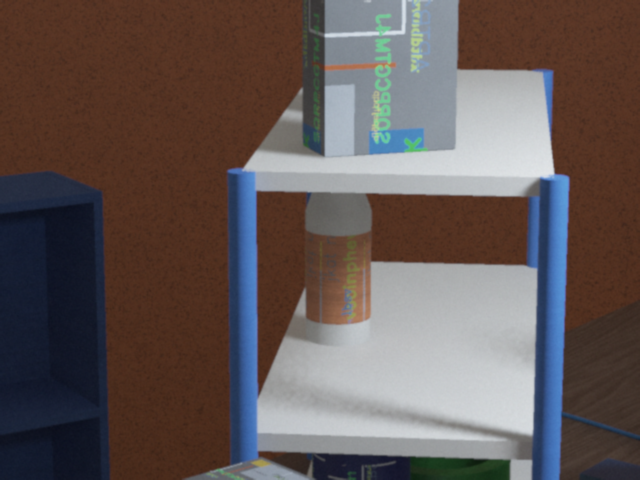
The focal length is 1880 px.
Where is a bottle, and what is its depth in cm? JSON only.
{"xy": [338, 269], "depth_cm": 124.4}
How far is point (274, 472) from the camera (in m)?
1.019
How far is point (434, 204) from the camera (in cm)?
371.3
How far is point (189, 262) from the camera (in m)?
3.859
